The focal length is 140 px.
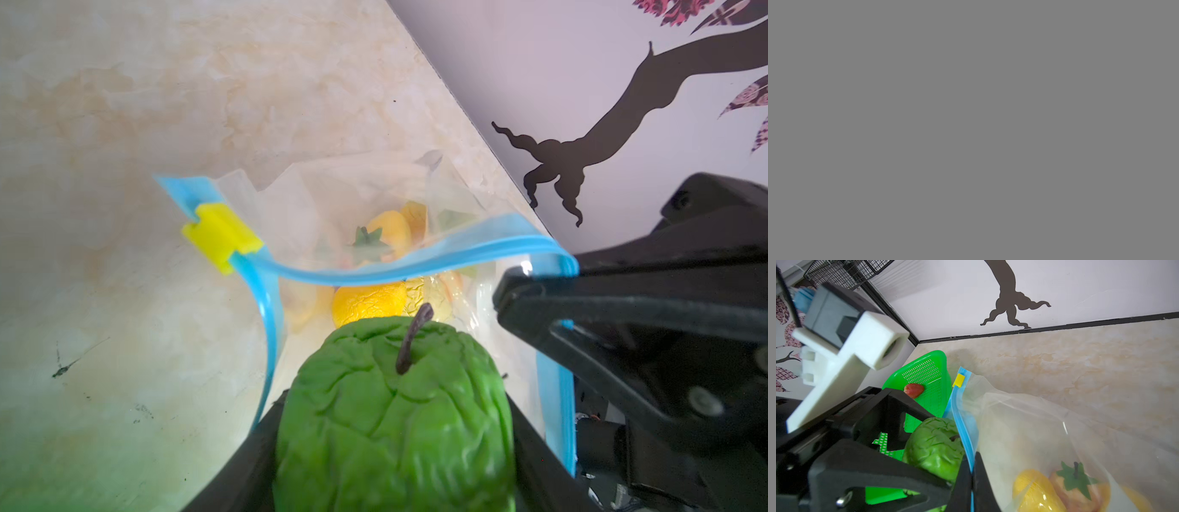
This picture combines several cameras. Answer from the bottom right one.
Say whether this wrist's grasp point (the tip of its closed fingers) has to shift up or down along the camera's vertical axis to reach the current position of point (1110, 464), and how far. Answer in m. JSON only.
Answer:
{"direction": "down", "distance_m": 0.077}

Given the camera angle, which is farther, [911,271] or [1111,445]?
[911,271]

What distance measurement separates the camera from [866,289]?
63.4 centimetres

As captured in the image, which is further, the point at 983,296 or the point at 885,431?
the point at 983,296

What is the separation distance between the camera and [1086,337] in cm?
36.7

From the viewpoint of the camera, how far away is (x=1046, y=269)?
1.221 ft

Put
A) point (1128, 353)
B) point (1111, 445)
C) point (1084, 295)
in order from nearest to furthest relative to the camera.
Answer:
point (1111, 445)
point (1128, 353)
point (1084, 295)

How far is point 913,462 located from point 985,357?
0.422m

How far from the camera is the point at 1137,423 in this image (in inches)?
9.40

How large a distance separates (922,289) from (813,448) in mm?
619

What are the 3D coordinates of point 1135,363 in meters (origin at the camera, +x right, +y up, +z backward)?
(0.335, 0.031, -0.288)

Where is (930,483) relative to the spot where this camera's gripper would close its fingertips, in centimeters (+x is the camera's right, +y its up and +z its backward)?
(-2.6, -1.5, -0.1)

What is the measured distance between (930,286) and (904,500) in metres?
0.615

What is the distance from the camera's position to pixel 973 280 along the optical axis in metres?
0.467

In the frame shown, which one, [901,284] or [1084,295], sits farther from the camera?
[901,284]

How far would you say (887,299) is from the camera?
27.20 inches

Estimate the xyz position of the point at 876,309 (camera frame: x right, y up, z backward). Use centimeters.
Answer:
(-6.3, 4.3, -9.4)

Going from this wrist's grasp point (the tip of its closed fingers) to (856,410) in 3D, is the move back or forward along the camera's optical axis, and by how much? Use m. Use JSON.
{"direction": "forward", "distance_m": 0.018}

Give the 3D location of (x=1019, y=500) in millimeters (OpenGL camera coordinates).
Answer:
(65, -155, -194)

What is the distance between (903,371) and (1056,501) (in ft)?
1.726

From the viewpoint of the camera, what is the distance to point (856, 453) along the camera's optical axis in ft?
0.276

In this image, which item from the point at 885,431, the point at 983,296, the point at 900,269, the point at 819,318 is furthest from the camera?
the point at 900,269

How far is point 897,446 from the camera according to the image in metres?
0.154

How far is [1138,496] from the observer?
18.1 cm

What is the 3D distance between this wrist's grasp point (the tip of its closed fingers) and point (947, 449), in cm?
2.1

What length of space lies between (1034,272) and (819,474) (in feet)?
1.691

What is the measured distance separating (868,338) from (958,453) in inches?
3.70
